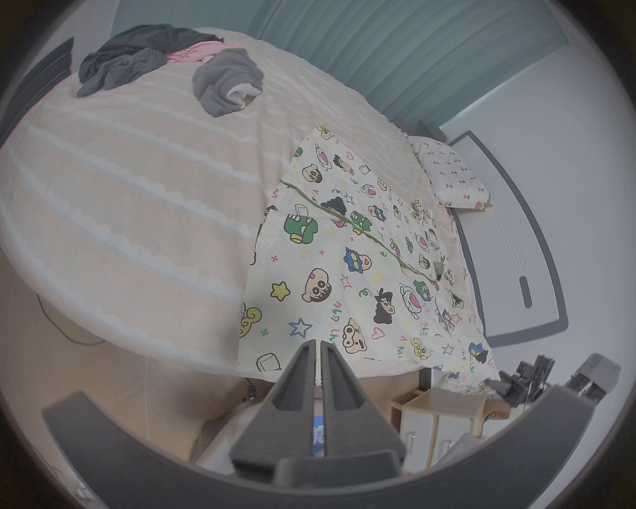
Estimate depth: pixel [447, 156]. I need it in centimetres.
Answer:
89.0
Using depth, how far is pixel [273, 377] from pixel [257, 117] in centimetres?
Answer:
42.9
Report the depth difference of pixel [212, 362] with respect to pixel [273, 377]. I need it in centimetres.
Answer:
-2.4
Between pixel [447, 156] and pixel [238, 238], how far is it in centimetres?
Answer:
136.4
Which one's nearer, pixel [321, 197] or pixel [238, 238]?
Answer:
pixel [238, 238]
